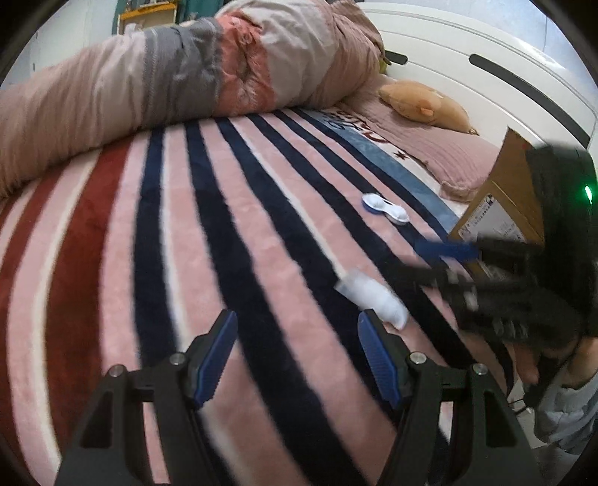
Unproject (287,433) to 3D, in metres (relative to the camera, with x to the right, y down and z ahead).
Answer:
(-0.006, 0.107, 0.106)

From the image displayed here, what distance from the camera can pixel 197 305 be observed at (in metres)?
0.151

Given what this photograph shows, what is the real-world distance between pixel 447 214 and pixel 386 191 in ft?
0.361

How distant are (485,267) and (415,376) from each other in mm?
234

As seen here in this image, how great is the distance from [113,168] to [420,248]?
418 mm

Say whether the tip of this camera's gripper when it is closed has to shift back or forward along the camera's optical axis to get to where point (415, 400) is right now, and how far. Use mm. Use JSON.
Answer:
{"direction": "back", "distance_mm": 77}

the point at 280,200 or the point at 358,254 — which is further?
the point at 280,200

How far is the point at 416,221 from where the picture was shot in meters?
0.271

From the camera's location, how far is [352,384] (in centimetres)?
13.3

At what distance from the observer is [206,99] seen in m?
0.343

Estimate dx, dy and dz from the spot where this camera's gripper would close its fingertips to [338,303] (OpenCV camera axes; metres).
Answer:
(0.032, 0.004, 0.044)

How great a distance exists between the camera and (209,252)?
184mm

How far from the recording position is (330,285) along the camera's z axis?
184mm

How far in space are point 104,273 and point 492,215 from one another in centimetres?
39.4

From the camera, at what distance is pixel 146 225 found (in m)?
0.190

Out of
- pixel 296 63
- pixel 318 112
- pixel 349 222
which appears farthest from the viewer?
pixel 318 112

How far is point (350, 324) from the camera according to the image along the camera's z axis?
16.4 cm

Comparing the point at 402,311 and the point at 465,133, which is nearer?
the point at 402,311

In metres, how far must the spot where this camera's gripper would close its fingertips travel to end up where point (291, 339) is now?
0.030

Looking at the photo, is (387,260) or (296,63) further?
(296,63)

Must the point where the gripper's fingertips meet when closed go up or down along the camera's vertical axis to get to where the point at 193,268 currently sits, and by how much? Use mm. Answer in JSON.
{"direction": "up", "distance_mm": 23}

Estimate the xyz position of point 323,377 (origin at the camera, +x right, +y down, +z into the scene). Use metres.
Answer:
(0.016, 0.081, 0.134)

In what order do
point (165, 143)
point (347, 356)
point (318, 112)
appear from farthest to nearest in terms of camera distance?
point (318, 112) → point (165, 143) → point (347, 356)

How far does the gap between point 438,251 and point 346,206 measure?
0.122 meters

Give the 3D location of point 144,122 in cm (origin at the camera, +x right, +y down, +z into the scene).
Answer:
(-28.9, -24.7, 30.7)

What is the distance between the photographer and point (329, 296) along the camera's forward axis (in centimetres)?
17.7

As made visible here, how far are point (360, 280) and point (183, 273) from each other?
0.471ft
